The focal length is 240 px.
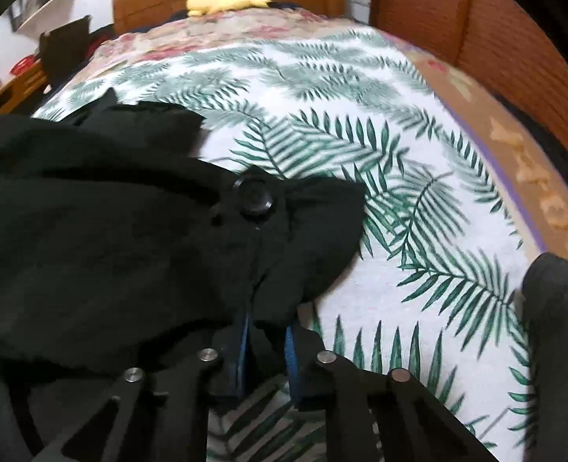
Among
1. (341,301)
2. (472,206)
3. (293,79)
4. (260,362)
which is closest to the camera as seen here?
(260,362)

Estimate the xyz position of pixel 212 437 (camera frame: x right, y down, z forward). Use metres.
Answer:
(-0.033, 0.099, 0.083)

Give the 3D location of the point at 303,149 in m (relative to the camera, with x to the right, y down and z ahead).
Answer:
(0.017, -0.069, 0.199)

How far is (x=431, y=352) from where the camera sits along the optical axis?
4.14 inches

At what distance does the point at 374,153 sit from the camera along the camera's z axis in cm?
19.5

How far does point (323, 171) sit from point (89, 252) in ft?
0.556

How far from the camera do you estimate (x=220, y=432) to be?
0.086m

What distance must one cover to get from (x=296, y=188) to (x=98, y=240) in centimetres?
12.7

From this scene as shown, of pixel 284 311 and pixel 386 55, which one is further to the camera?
pixel 386 55

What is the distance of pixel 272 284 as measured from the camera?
11.9 cm

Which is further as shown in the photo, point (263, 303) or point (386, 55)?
point (386, 55)

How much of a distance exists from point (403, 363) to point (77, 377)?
175 millimetres

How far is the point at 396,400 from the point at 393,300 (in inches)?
3.03

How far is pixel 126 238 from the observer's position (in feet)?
0.395

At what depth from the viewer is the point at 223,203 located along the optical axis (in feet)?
0.477

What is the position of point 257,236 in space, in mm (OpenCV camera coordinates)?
(-15, 3, 135)

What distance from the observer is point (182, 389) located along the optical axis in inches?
2.19

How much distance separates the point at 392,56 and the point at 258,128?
1.132 ft

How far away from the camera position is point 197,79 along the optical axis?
326 mm

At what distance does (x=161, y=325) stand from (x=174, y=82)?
40.4 cm

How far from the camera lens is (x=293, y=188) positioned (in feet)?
0.503

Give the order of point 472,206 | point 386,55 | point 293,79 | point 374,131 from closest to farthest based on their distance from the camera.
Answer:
1. point 472,206
2. point 374,131
3. point 293,79
4. point 386,55

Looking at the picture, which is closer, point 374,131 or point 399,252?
point 399,252
